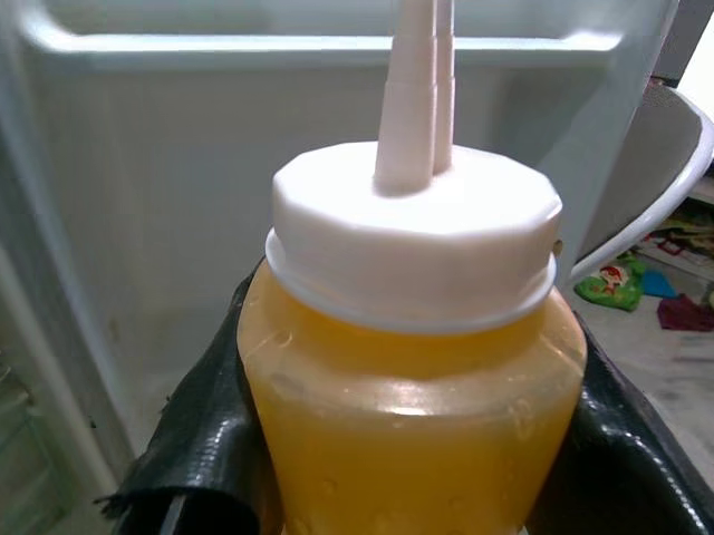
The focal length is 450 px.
Tell me the distance between the camera and the surface at (26, 112). (Unit: inches) Answer in a sentence. The image puts the surface at (26, 112) at a depth of 6.9 inches.
Which would the camera see as farther away: the surface at (49, 112) or the surface at (555, 422)? Answer in a sentence. Given the surface at (49, 112) and the surface at (555, 422), the farther one from the lens is the surface at (49, 112).
Is it the surface at (356, 341) or the surface at (31, 415) that's farther from the camera? Answer in a sentence. Of the two, the surface at (356, 341) and the surface at (31, 415), the farther is the surface at (31, 415).
Say the depth of the surface at (519, 357). (Unit: inches) Answer in a sentence. The surface at (519, 357) has a depth from the camera of 2.3 inches.
depth from camera for the surface at (55, 73)
(Unit: inches) Answer in a sentence. From the look of it, the surface at (55, 73) is 7.0 inches from the camera.
